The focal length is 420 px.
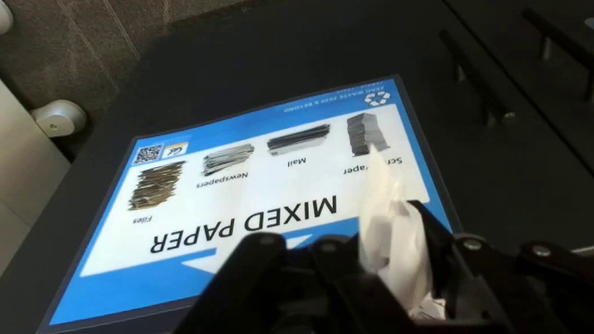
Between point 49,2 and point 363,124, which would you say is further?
point 49,2

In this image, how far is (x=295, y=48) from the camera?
533mm

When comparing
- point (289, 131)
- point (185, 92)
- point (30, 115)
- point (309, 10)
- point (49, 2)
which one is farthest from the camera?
point (30, 115)

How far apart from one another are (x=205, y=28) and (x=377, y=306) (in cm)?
67.3

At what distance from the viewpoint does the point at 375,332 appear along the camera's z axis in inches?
3.09

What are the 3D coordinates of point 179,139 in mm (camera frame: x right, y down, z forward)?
(-119, -28, 437)

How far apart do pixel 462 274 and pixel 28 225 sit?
3.115ft

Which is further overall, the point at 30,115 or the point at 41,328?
the point at 30,115

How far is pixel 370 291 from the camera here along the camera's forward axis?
92mm

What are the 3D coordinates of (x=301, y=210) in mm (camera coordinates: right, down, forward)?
(3, 32, 306)

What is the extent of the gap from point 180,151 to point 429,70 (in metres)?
0.255

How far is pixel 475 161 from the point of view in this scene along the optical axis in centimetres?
29.3

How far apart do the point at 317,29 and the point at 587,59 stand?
1.123 ft

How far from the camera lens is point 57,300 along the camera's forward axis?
1.022 ft

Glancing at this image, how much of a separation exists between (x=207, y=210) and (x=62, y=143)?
0.812 m

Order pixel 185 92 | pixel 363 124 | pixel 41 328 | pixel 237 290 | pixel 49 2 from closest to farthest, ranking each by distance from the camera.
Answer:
pixel 237 290
pixel 41 328
pixel 363 124
pixel 185 92
pixel 49 2

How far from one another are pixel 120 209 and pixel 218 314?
0.313 m

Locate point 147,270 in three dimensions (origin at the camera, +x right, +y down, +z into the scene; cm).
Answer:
(-10.5, 7.3, 30.6)

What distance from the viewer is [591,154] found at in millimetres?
268

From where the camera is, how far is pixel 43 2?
803 millimetres

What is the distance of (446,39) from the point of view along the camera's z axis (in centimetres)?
39.0

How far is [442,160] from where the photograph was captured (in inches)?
11.95

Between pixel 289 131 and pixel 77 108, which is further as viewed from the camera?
pixel 77 108
